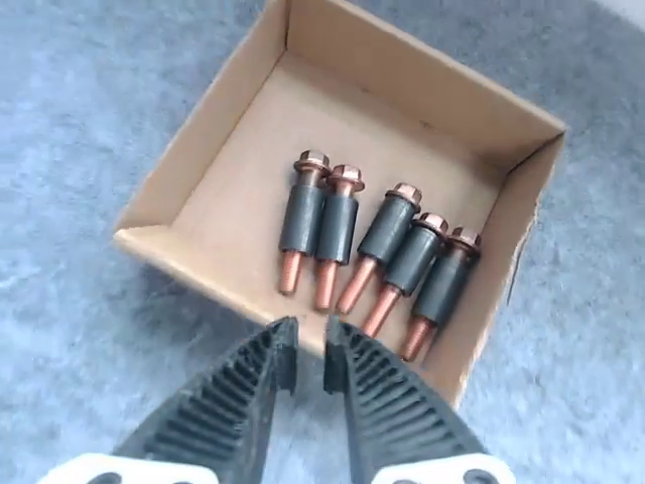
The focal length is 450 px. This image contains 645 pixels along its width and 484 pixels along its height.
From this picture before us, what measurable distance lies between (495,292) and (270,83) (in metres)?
0.164

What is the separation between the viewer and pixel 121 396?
21.4 cm

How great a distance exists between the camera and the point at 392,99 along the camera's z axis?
0.844 ft

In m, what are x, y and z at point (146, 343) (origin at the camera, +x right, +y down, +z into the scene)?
(-0.091, 0.049, 0.221)

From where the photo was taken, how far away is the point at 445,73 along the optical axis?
222 millimetres

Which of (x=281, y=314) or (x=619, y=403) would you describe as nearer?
(x=281, y=314)

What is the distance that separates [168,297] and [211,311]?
22 millimetres

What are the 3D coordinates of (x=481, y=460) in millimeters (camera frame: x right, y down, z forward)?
(24, 36, 75)

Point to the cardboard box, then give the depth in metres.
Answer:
(199,151), 0.218 metres

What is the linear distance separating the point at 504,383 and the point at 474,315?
0.188 ft

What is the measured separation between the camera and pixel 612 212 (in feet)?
0.890

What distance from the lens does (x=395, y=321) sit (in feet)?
0.779

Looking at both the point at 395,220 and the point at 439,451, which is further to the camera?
the point at 395,220

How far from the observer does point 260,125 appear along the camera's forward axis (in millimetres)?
250

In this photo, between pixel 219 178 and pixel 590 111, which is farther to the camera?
pixel 590 111

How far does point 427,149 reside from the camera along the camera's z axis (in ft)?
0.856

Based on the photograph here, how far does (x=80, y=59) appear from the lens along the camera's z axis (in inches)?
9.70

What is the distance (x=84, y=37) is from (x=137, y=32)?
0.028 meters
